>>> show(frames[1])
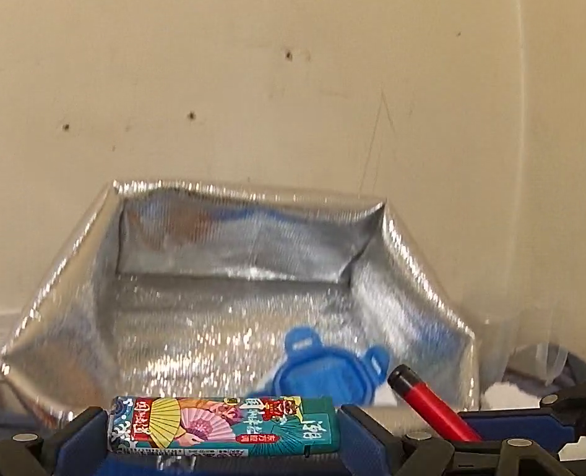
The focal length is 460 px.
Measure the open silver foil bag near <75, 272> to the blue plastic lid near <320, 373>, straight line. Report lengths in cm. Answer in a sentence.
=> The distance is about 21.1 centimetres.
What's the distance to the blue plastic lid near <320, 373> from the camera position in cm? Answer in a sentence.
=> The blue plastic lid near <320, 373> sits about 37.5 centimetres away.
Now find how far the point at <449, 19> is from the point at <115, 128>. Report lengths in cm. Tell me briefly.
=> Approximately 38.8 centimetres.
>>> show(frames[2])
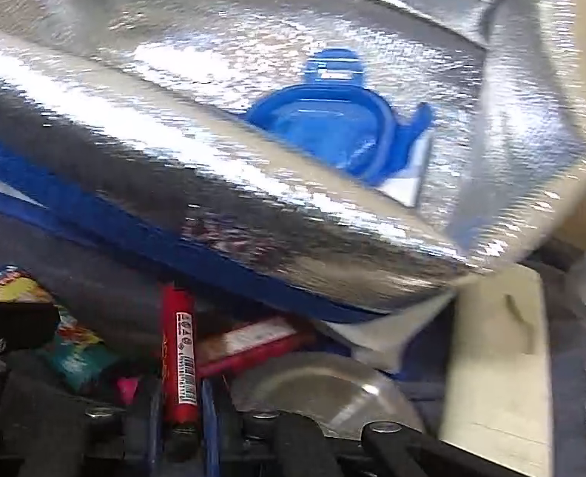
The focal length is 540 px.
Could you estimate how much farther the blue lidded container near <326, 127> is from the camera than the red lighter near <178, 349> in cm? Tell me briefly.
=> About 13.2 centimetres further away.
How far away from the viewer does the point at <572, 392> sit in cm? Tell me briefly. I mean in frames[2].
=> Close to 22.7 centimetres.
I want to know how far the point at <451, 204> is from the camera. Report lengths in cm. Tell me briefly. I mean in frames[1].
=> Approximately 54.1 centimetres.
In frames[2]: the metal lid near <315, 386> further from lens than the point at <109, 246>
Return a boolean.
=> false
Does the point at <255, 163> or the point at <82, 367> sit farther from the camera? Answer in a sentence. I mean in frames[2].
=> The point at <82, 367> is further.
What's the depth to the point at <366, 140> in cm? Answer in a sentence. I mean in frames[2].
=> It's 25.0 centimetres away.
